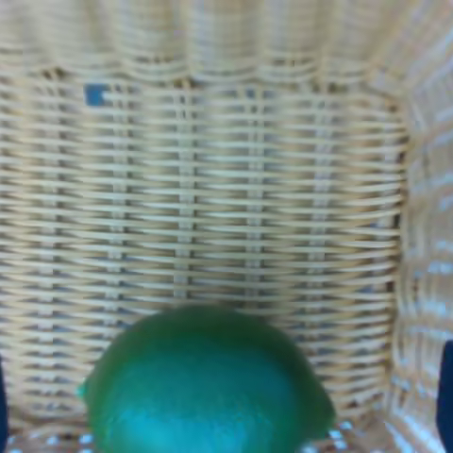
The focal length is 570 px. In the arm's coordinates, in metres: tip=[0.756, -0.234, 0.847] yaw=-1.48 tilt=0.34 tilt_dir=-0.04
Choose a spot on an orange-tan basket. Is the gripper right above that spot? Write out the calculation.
Orange-tan basket: pixel (289, 162)
Going straight down, the gripper lands at: (203, 290)
Gap right in the picture ≈ 0.035 m
Gap up in the picture ≈ 0.051 m
Picture right, in the arm's axes = (cos(yaw), sin(yaw)) = (cos(-1.48), sin(-1.48)) = (0.091, -0.996)
Picture up, in the arm's axes = (-sin(yaw), cos(yaw)) = (0.996, 0.091)
Move = gap right * picture right + gap up * picture up = 0.035 * (0.091, -0.996) + 0.051 * (0.996, 0.091) = (0.054, -0.030) m
New position = tip + move = (0.756, -0.234) + (0.054, -0.030) = (0.810, -0.264) m
Distance to move = sqrt(0.054^2 + (-0.030)^2) = 0.062 m
Lined up (within 0.02 m)? 0.062 >= 0.02, so no
